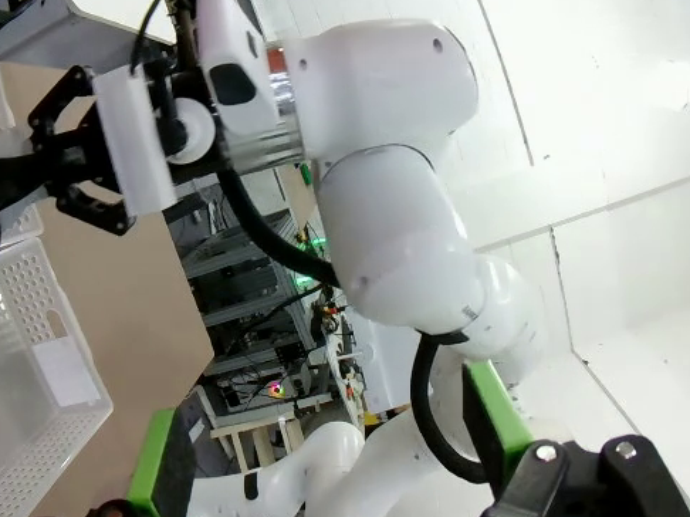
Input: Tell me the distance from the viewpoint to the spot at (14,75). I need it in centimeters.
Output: It's roughly 58.6 cm from the lens.
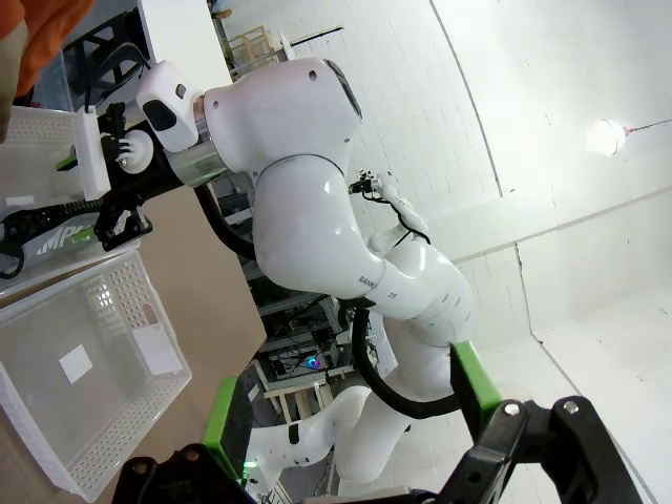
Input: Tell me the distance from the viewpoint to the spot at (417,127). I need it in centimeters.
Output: It's roughly 382.2 cm from the lens.
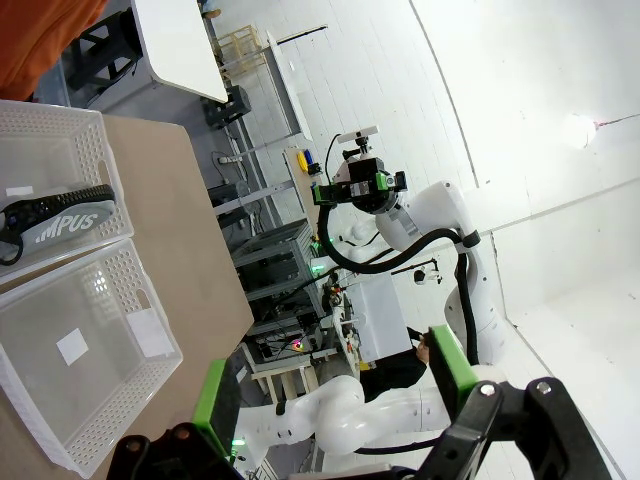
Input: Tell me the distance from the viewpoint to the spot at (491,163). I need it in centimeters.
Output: It's roughly 375.7 cm from the lens.
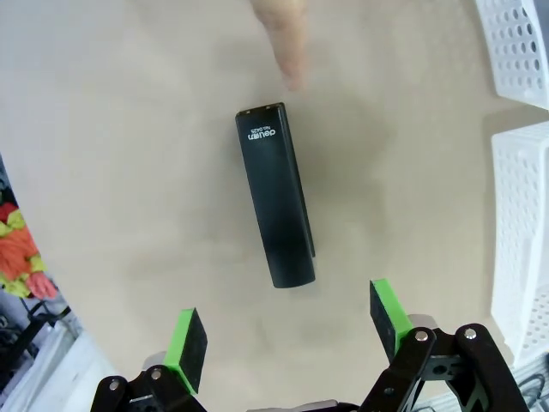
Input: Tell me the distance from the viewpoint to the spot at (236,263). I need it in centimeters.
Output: It's roughly 25.1 cm from the lens.
